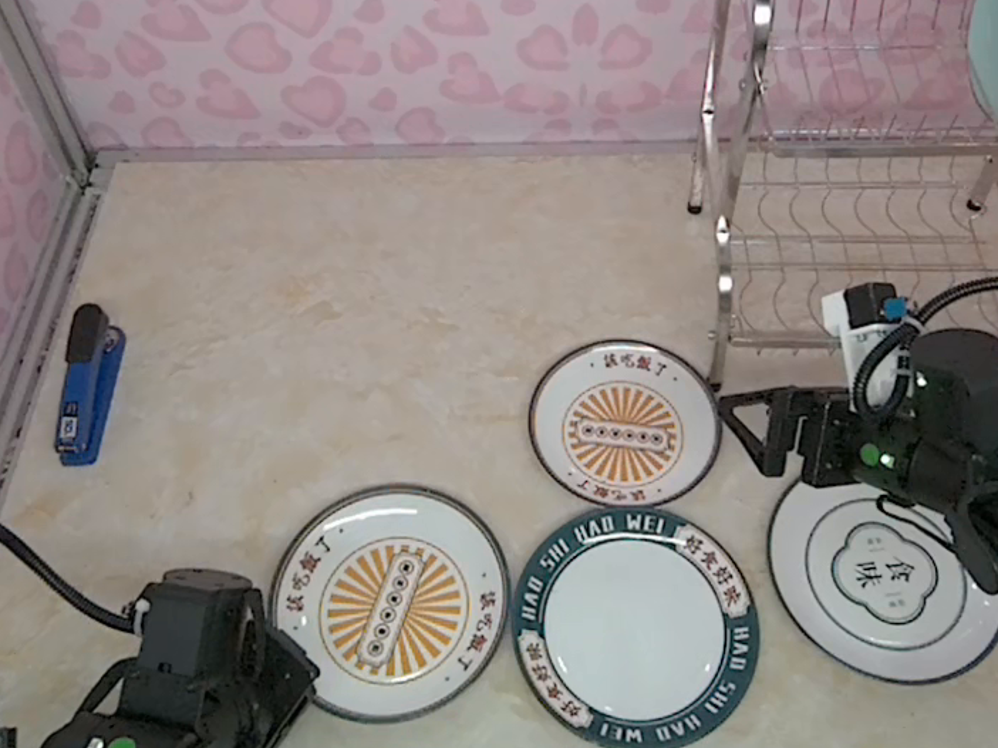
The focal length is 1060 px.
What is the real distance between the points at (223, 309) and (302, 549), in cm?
29.7
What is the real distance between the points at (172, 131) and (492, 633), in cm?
70.8
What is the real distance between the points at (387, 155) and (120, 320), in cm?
34.4
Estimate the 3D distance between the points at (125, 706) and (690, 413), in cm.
54.9
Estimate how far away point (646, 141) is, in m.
1.253
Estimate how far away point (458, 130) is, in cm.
125.4
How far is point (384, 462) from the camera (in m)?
0.985
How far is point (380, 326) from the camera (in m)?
1.083
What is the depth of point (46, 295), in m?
1.161
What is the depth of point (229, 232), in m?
1.175
